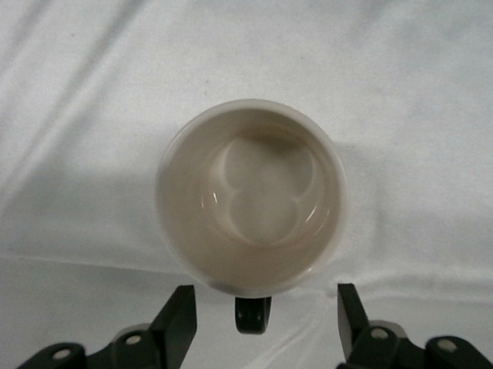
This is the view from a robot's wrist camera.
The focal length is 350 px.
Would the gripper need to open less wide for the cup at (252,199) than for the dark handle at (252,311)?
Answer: No.
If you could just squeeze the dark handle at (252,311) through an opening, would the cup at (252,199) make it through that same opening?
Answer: No.
